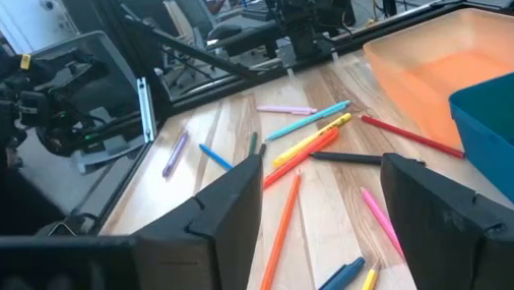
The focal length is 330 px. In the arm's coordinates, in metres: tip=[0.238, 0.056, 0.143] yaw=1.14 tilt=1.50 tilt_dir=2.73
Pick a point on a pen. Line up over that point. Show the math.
Pen: at (211, 154)
Going straight down, the gripper lands: below the image
Error right in the image ≈ -0.196 m
Error up in the image ≈ 0.354 m
Image right, in the arm's axes = (cos(yaw), sin(yaw)) = (cos(1.14), sin(1.14)) = (0.418, 0.909)
Image up, in the arm's axes = (-sin(yaw), cos(yaw)) = (-0.909, 0.418)
Move = error right * image right + error up * image up = -0.196 * (0.418, 0.909) + 0.354 * (-0.909, 0.418) = (-0.404, -0.030) m
New position = tip + move = (0.238, 0.056) + (-0.404, -0.030) = (-0.166, 0.026) m
Length of the move = sqrt((-0.404)^2 + (-0.030)^2) = 0.405 m
Already lined up (within 0.02 m)? 0.405 >= 0.02, so no
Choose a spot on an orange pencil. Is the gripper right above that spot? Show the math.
Orange pencil: at (287, 209)
Going straight down, the gripper lands: below the image
Error right in the image ≈ -0.066 m
Error up in the image ≈ 0.183 m
Image right, in the arm's axes = (cos(yaw), sin(yaw)) = (cos(1.14), sin(1.14)) = (0.418, 0.909)
Image up, in the arm's axes = (-sin(yaw), cos(yaw)) = (-0.909, 0.418)
Move = error right * image right + error up * image up = -0.066 * (0.418, 0.909) + 0.183 * (-0.909, 0.418) = (-0.194, 0.016) m
New position = tip + move = (0.238, 0.056) + (-0.194, 0.016) = (0.044, 0.072) m
Length of the move = sqrt((-0.194)^2 + 0.016^2) = 0.195 m
Lined up (within 0.02 m)? 0.195 >= 0.02, so no
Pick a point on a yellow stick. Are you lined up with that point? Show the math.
Yellow stick: at (283, 158)
Going straight down, the gripper lands: below the image
Error right in the image ≈ -0.073 m
Error up in the image ≈ 0.280 m
Image right, in the arm's axes = (cos(yaw), sin(yaw)) = (cos(1.14), sin(1.14)) = (0.418, 0.909)
Image up, in the arm's axes = (-sin(yaw), cos(yaw)) = (-0.909, 0.418)
Move = error right * image right + error up * image up = -0.073 * (0.418, 0.909) + 0.280 * (-0.909, 0.418) = (-0.285, 0.051) m
New position = tip + move = (0.238, 0.056) + (-0.285, 0.051) = (-0.047, 0.107) m
Length of the move = sqrt((-0.285)^2 + 0.051^2) = 0.290 m
Lined up (within 0.02 m)? 0.290 >= 0.02, so no
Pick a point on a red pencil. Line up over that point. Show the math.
Red pencil: at (369, 120)
Going straight down, the gripper lands: below the image
Error right in the image ≈ 0.051 m
Error up in the image ≈ 0.320 m
Image right, in the arm's axes = (cos(yaw), sin(yaw)) = (cos(1.14), sin(1.14)) = (0.418, 0.909)
Image up, in the arm's axes = (-sin(yaw), cos(yaw)) = (-0.909, 0.418)
Move = error right * image right + error up * image up = 0.051 * (0.418, 0.909) + 0.320 * (-0.909, 0.418) = (-0.270, 0.180) m
New position = tip + move = (0.238, 0.056) + (-0.270, 0.180) = (-0.032, 0.236) m
Length of the move = sqrt((-0.270)^2 + 0.180^2) = 0.324 m
Already lined up (within 0.02 m)? 0.324 >= 0.02, so no
